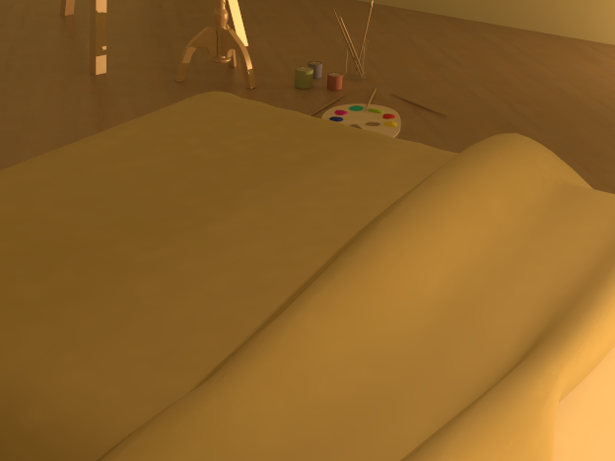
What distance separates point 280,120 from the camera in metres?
1.93

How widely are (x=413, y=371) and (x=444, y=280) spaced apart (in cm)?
22

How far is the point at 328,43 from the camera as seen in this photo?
4.12m

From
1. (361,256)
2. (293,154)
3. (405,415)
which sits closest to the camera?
(405,415)

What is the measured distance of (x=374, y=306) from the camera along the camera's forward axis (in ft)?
3.91

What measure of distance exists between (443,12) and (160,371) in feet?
13.1

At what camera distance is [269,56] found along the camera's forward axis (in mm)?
3894

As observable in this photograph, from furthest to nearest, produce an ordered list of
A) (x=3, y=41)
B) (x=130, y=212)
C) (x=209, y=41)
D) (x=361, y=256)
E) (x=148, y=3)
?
(x=148, y=3) > (x=3, y=41) > (x=209, y=41) > (x=130, y=212) > (x=361, y=256)

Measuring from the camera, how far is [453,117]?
326cm

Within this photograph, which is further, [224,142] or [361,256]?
[224,142]

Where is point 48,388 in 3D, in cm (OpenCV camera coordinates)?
(-31, 19, 106)

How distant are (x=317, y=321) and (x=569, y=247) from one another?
0.54m

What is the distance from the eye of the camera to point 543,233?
4.89ft

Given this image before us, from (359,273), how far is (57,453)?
1.51 feet

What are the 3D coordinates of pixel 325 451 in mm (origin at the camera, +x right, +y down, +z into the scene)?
(20, 247, 990)

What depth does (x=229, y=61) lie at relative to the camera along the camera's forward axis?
11.6ft

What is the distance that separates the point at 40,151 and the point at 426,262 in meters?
1.86

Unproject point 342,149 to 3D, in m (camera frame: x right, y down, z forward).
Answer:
(0.07, -0.17, 1.79)

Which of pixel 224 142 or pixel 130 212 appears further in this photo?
pixel 224 142

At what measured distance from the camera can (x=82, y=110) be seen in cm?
317

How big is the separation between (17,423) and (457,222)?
0.74 meters

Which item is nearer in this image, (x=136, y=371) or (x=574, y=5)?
(x=136, y=371)

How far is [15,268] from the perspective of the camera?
1.32m
